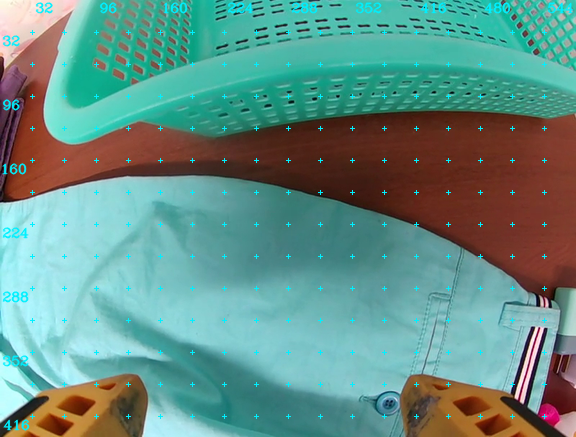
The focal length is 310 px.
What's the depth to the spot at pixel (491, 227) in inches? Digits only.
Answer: 6.1
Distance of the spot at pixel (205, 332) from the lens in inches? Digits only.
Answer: 6.3
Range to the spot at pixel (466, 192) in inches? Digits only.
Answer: 6.2
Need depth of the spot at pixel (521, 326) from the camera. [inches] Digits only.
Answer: 5.6
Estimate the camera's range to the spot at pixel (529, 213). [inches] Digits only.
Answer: 5.9
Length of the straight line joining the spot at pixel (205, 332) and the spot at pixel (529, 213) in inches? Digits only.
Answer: 8.8
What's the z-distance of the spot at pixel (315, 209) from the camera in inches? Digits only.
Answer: 6.4
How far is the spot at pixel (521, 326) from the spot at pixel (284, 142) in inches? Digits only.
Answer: 7.7
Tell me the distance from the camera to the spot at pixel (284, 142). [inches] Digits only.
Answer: 6.9
